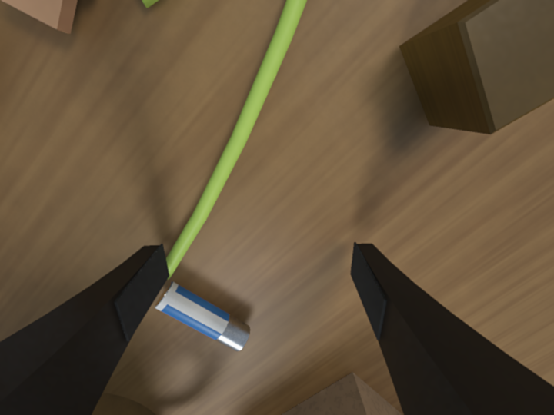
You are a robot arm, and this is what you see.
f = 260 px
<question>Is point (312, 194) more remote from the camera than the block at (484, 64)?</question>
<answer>Yes.</answer>
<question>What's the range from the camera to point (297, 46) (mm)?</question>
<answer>100 mm from the camera.</answer>
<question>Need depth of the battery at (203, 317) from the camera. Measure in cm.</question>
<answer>I'd estimate 13.1 cm.</answer>
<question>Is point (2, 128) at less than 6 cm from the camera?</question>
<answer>No.</answer>
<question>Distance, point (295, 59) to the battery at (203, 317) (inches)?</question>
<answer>Looks like 4.9 in.</answer>
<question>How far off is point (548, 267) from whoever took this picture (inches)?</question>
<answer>5.7 in, roughly.</answer>
